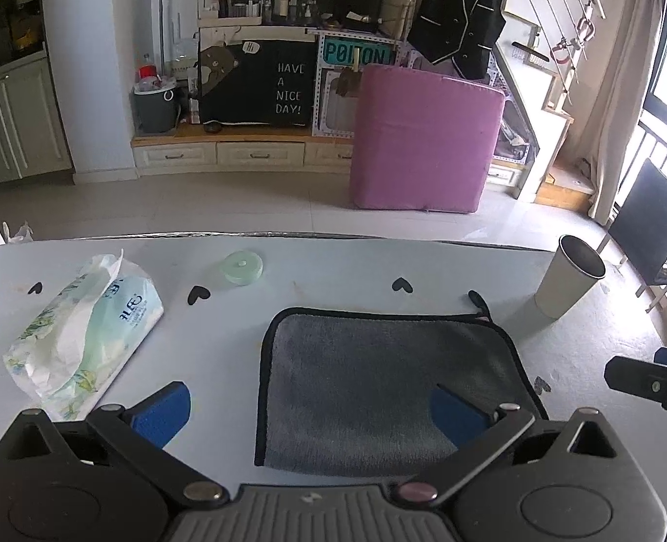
depth from camera for the table at [214, 330]
Measure in m. A rough figure will do.
0.4
is the grey towel at [390, 384] behind pixel [189, 283] depth-wise
No.
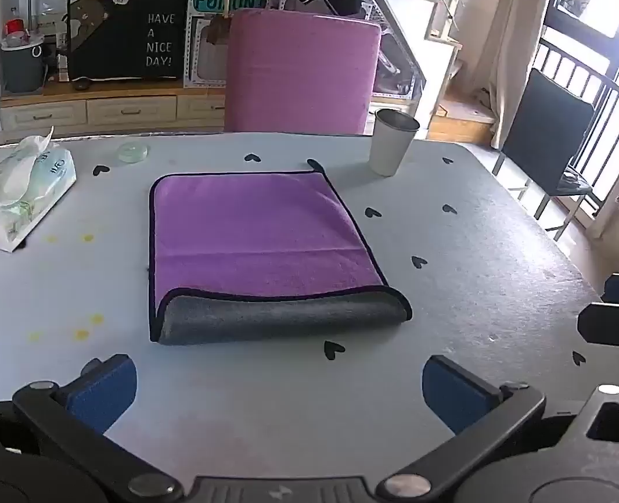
depth from camera for the purple towel at [258, 235]
Measure in m. A rough figure will do.
0.6
is the tissue pack at [17, 197] behind the metal cup at [391, 142] depth-wise
No.
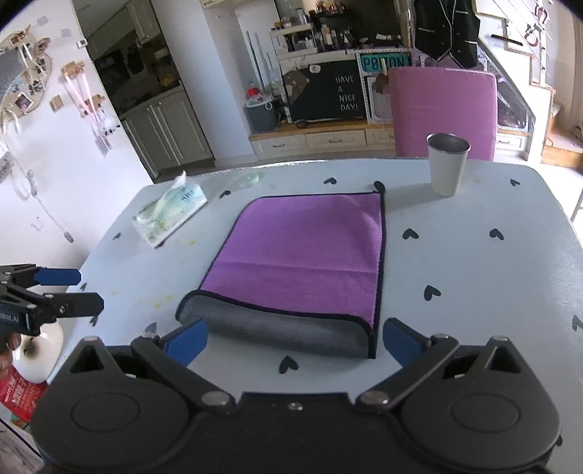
depth from camera for the matt table at [492, 277]
Measure in m. A rough figure will do.
0.3
is pixel [124, 186] behind the brushed metal cup at [447, 164] depth-wise
Yes.
